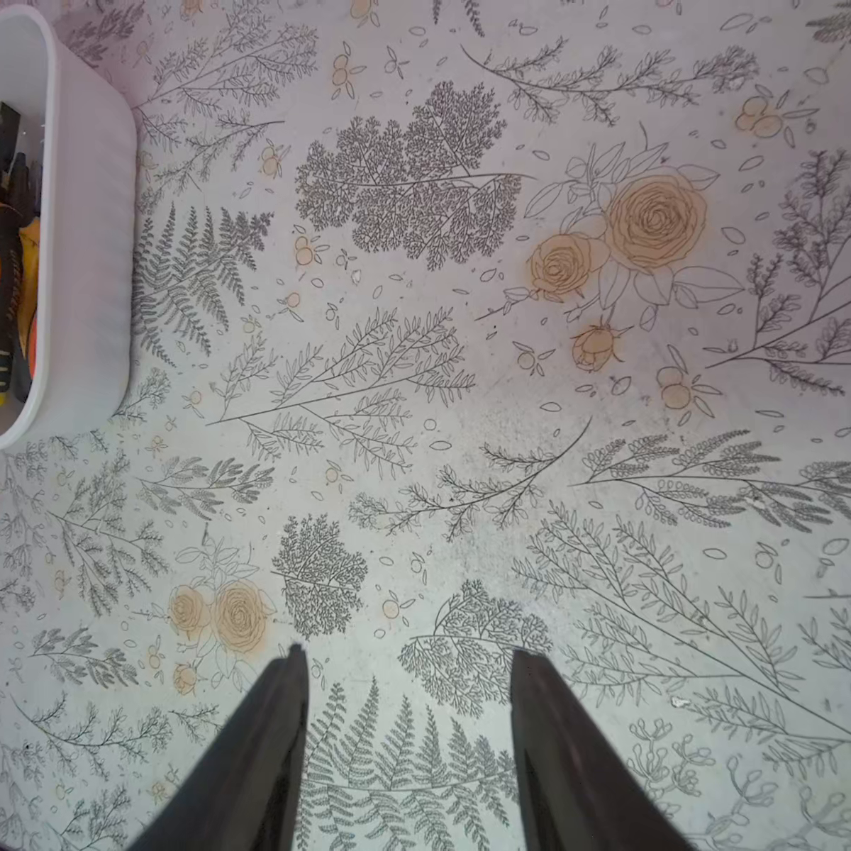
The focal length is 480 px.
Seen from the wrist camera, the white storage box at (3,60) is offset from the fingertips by 0.27 meters left.
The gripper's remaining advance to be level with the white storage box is 0.32 meters.
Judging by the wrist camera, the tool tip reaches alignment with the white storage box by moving up.
